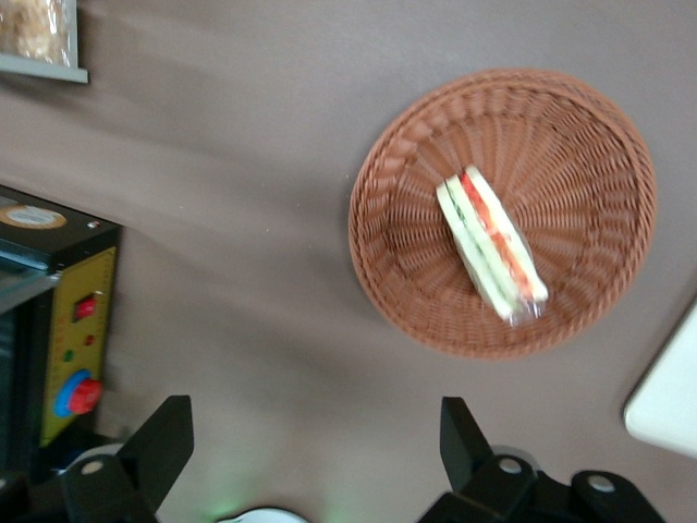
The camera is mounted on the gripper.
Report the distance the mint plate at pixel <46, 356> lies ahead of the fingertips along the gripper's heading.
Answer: I can't answer that: there isn't a mint plate in the photo.
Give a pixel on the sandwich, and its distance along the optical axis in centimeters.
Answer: <492, 244>, 38.8 cm
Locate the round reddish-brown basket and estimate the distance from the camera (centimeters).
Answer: <392, 274>, 47.6 cm
